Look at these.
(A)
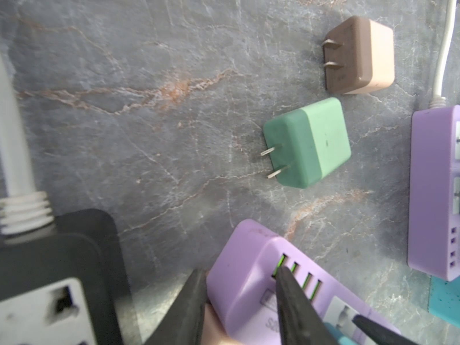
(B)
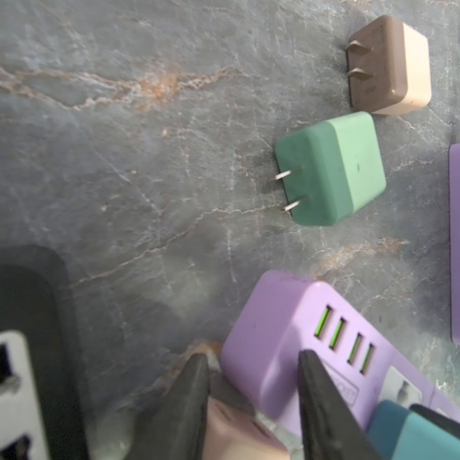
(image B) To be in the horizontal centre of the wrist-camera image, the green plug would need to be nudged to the left.
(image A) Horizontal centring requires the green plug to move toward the left.
